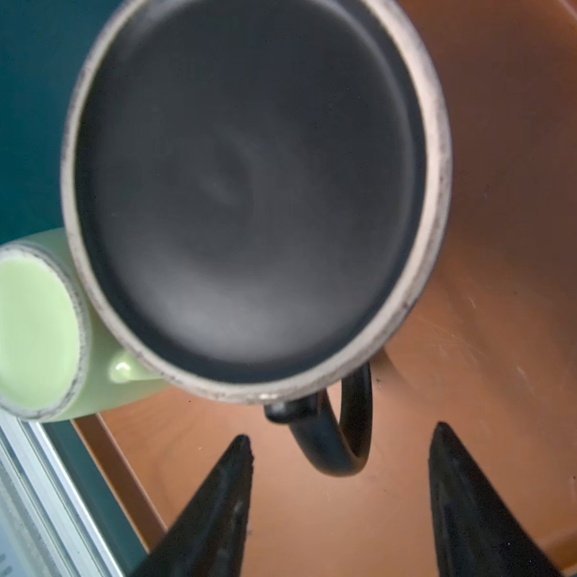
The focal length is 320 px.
what correction lines the end effector up with the pale green mug at [54, 369]? horizontal and vertical
Options: left: 9.2 centimetres / up: 1.0 centimetres | right: 9.2 centimetres / up: 1.0 centimetres
-> left: 9.2 centimetres / up: 1.0 centimetres
In the image from the wrist camera, what shift lines the gripper up on the black mug at [256, 143]?
Options: left: 1.6 centimetres / up: 7.9 centimetres | left: 1.6 centimetres / down: 7.9 centimetres
-> left: 1.6 centimetres / up: 7.9 centimetres
What is the projected distance from the fingertips to the black mug at [256, 143] along the approach direction?
-> 1.5 centimetres
